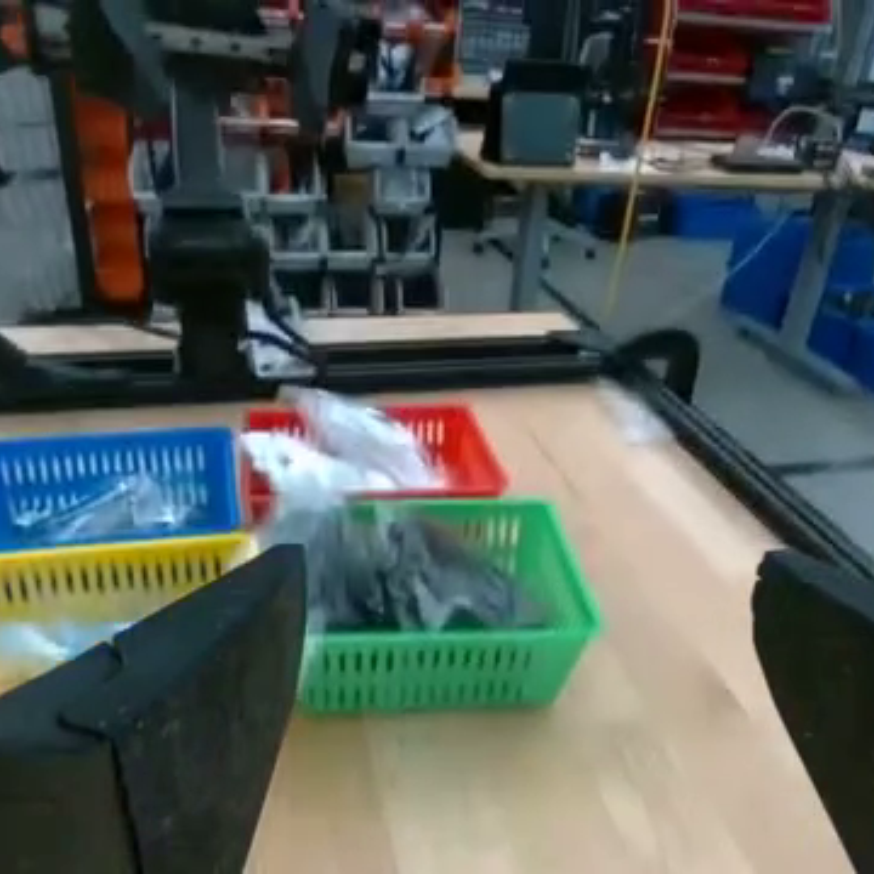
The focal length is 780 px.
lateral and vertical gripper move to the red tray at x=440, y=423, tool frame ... Left: 17 millimeters / down: 123 millimeters.
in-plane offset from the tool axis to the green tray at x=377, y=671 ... Left: 43 millimeters / down: 164 millimeters.
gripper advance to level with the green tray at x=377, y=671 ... 197 millimeters.
